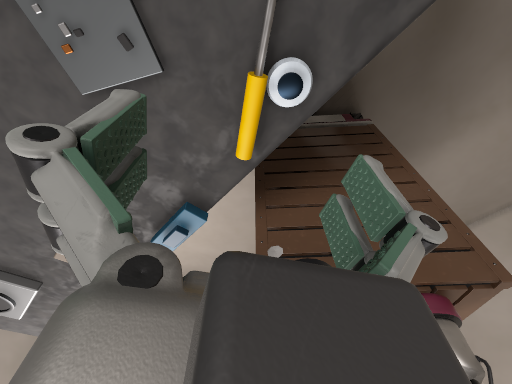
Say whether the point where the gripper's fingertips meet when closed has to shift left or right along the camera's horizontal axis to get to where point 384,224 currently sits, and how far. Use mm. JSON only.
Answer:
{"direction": "right", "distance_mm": 60}

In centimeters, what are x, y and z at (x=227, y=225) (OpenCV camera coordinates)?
(-19.7, 23.2, 161.9)

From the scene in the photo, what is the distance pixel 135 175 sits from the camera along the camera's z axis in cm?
11.9

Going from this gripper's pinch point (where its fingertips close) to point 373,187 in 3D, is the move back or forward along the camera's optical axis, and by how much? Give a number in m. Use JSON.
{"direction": "back", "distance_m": 0.023}

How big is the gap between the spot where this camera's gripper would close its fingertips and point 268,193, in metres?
0.544

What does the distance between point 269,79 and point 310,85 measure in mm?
59

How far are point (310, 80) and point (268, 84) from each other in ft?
0.193

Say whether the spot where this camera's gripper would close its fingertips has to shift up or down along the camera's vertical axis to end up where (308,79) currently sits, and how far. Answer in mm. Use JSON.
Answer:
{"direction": "up", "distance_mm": 142}

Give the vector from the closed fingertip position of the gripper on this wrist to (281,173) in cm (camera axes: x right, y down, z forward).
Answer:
(8.7, -4.5, 62.5)

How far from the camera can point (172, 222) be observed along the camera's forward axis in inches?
19.50

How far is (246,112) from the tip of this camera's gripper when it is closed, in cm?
22.9

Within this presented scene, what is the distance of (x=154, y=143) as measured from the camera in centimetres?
40.0

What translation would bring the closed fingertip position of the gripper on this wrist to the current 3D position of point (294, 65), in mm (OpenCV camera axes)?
(56, -155, 179)

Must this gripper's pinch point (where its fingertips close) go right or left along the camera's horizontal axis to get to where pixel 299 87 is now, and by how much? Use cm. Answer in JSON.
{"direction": "right", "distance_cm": 6.4}

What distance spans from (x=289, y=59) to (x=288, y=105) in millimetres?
61

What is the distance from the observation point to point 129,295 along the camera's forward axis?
0.042m

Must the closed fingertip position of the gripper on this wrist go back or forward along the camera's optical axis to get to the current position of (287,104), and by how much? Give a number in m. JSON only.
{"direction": "forward", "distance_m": 0.213}

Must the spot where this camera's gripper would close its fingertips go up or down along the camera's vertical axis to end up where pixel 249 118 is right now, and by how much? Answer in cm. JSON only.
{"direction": "up", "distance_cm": 9.3}

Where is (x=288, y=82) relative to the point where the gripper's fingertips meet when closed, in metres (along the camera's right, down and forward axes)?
(0.048, -0.135, 0.185)

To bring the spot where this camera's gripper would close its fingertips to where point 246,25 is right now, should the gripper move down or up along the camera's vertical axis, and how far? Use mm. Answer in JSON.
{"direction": "up", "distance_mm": 194}
